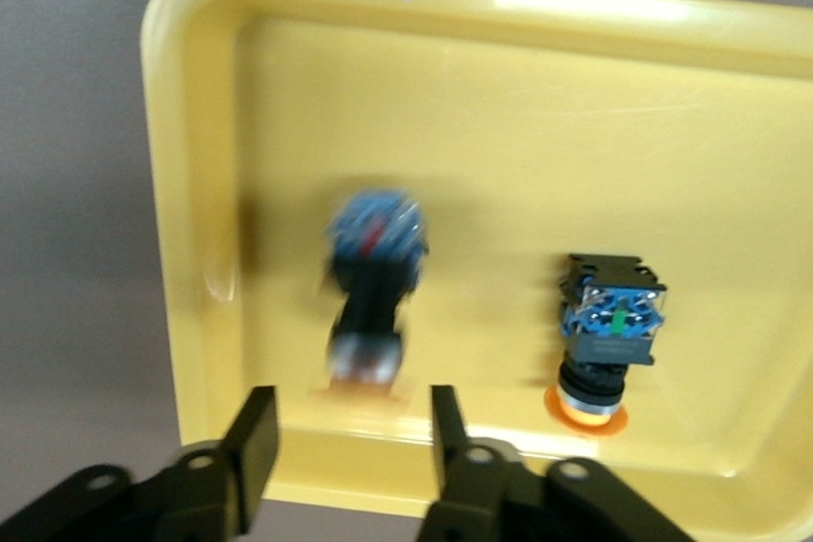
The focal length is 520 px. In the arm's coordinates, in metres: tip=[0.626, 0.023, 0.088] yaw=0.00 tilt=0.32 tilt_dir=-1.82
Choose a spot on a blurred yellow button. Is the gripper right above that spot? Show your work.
Blurred yellow button: at (370, 286)
Going straight down, the gripper lands at: (369, 315)
Offset right in the image ≈ 0.001 m
Offset up in the image ≈ 0.012 m
Image right, in the arm's axes = (cos(yaw), sin(yaw)) = (cos(0.00), sin(0.00)) = (1.000, 0.000)
Image up, in the arm's axes = (-sin(yaw), cos(yaw)) = (0.000, 1.000)
Move = offset right × image right + offset up × image up = 0.001 × (1.000, 0.000) + 0.012 × (0.000, 1.000) = (0.001, 0.012) m
Target = tip + move = (0.626, 0.023) + (0.001, 0.012) = (0.627, 0.035) m
Length of the move = √(0.001² + 0.012²) = 0.012 m
Lined up (within 0.02 m)? 0.012 < 0.02, so yes
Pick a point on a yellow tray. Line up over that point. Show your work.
Yellow tray: at (196, 168)
Going straight down, the gripper lands at: (369, 315)
Offset right in the image ≈ -0.070 m
Offset up in the image ≈ 0.056 m
Image right, in the arm's axes = (cos(yaw), sin(yaw)) = (cos(0.00), sin(0.00)) = (1.000, 0.000)
Image up, in the arm's axes = (-sin(yaw), cos(yaw)) = (0.000, 1.000)
Move = offset right × image right + offset up × image up = -0.070 × (1.000, 0.000) + 0.056 × (0.000, 1.000) = (-0.070, 0.056) m
Target = tip + move = (0.626, 0.023) + (-0.070, 0.056) = (0.556, 0.079) m
Length of the move = √((-0.070)² + 0.056²) = 0.090 m
Lined up already (within 0.02 m)? 0.090 ≥ 0.02, so no
